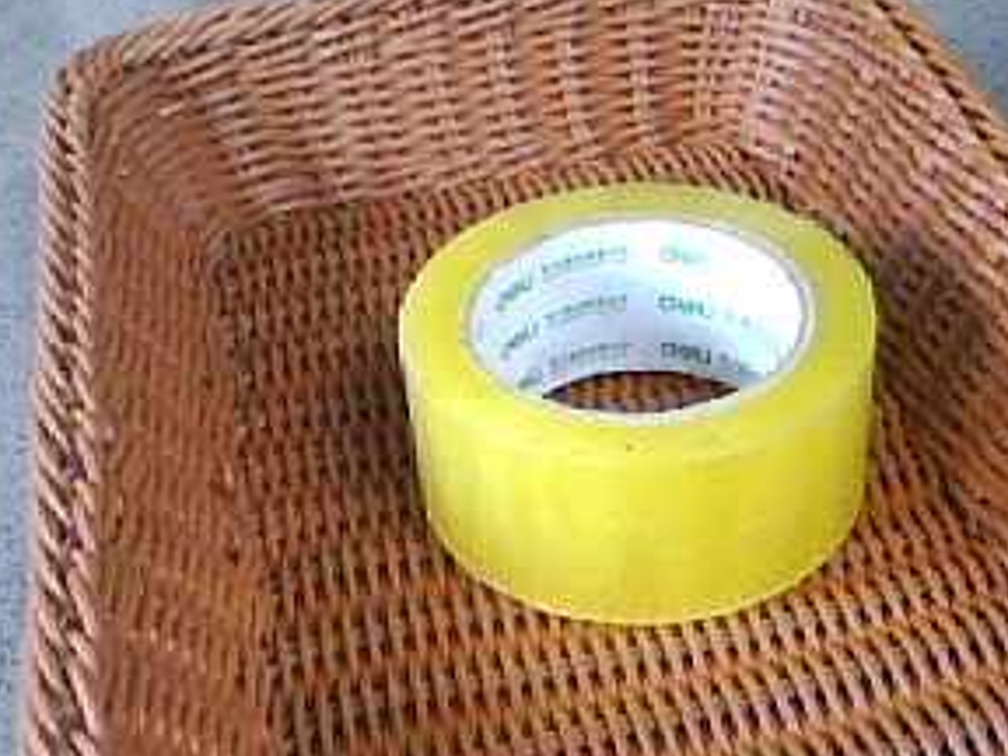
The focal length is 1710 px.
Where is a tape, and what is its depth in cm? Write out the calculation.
Position in the image: (691, 512)
Edge pixels: (411, 404), (869, 404)
Size in pixels = 869 − 411 = 458 px
Physical size ≈ 10.2 cm
Distance from the camera = focal length × physical size / size in pixels = 1710 × 10.2 / 458 = 38.1 cm
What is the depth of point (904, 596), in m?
0.39
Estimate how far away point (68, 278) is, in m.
0.41
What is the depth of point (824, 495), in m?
0.38
